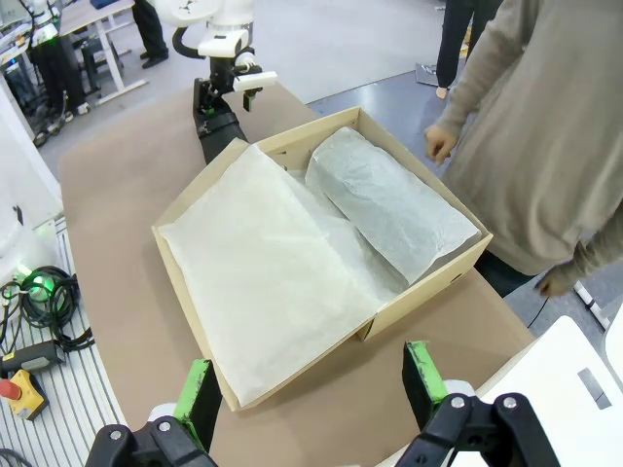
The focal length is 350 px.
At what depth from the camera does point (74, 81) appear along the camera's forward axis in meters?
2.028

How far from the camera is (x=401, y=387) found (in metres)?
0.433

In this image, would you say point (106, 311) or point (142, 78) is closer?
point (106, 311)

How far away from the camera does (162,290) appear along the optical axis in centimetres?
56.3

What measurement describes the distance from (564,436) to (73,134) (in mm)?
2898

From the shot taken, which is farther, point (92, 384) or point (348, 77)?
point (348, 77)

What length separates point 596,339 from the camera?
1003 millimetres

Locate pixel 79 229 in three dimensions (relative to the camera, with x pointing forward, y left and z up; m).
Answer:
(0.676, 0.502, 0.034)

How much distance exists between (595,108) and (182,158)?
759 mm

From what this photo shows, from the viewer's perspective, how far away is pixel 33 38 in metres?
1.680

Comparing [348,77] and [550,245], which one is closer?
[550,245]

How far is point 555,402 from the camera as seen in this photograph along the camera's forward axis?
311 mm

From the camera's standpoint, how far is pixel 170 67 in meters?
2.363

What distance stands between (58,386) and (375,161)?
2.573 ft

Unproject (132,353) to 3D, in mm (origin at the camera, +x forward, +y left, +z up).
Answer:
(510, 280, -176)

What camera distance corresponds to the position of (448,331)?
0.461 m

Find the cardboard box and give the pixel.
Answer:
(427, 282)

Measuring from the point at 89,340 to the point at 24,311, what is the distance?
232 mm
